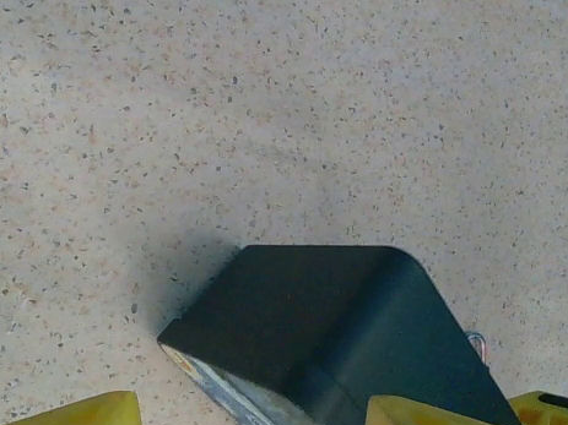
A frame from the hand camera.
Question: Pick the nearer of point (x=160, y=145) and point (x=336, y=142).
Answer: point (x=160, y=145)

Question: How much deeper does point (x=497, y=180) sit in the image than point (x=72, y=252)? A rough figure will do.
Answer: about 7 in

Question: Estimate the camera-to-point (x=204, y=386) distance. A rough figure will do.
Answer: about 10 in

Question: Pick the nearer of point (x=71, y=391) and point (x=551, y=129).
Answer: point (x=71, y=391)

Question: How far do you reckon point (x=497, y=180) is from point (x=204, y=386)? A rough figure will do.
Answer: about 11 in

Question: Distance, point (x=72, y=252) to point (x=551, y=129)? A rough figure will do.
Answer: about 16 in

